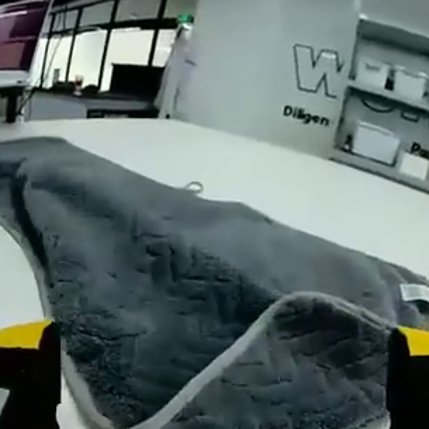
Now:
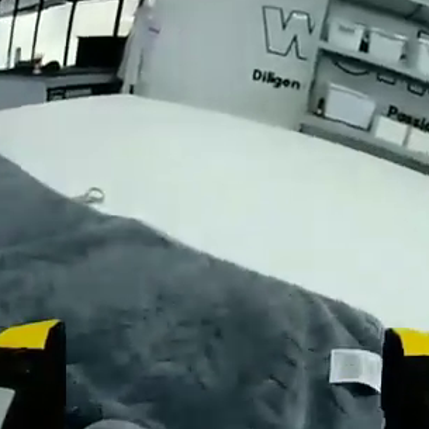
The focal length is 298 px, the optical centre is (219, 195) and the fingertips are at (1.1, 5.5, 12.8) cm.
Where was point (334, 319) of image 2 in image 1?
[395, 271]
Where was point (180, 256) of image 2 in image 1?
[281, 229]
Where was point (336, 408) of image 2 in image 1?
[410, 316]
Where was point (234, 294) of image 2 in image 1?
[325, 253]
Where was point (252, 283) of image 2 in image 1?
[334, 248]
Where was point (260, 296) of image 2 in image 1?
[343, 255]
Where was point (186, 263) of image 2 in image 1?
[287, 233]
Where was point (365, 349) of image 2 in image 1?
[422, 285]
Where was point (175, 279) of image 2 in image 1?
[283, 241]
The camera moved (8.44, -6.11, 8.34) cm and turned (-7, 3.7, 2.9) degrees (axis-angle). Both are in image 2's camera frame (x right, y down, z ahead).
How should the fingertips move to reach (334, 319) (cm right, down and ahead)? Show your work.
Same point in image 1: (395, 271)
Lens distortion: significant, but it mostly cancels in the depth
With the camera's turn undone = (395, 271) rotated by (7, -3.7, -2.9) degrees = (369, 223)
Disparity in y = 223 - 319 = -96 px
Pixels from centre = 223 - 195 = 28 px
Depth = (focal length * move down - pixels from centre * move ahead) / disparity = (298 * (-6.11) - 28 * 8.34) / (-96) = (-1820.78 - 233.52) / (-96) = -2054.3 / (-96) = 21.4 cm
Right of the camera ~ 9.4 cm
Down from the camera ~ 10.1 cm
Offset = (right, down, depth) - fingertips = (9.4, 10.1, 21.4) - (1.1, 5.5, 12.8) = (8.3, 4.6, 8.6) cm
Is that point where the fingertips would close? no
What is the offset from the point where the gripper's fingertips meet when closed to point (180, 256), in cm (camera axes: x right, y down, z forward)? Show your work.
Same point in image 1: (281, 229)
Lens distortion: small
With the camera's turn undone = (281, 229) rotated by (7, -3.7, -2.9) degrees = (262, 190)
Disparity in x = 262 - 180 = 82 px
Pixels from centre = 262 - 219 = 43 px
Depth = (focal length * move right - pixels from centre * move ahead) / disparity = (298 * 8.44 - 43 * 8.34) / 82 = (2515.12 - 358.62) / 82 = 2156.5 / 82 = 26.3 cm
Right of the camera = (x - centre x) * depth / focal length = (180 - 219) * 26.3 / 298 = -3.4 cm
Down from the camera = (y - centre y) * depth / focal length = (256 - 195) * 26.3 / 298 = 5.4 cm
Offset = (right, down, depth) - fingertips = (-3.4, 5.4, 26.3) - (1.1, 5.5, 12.8) = (-4.5, -0.1, 13.5) cm
Is that point where the fingertips would close? no
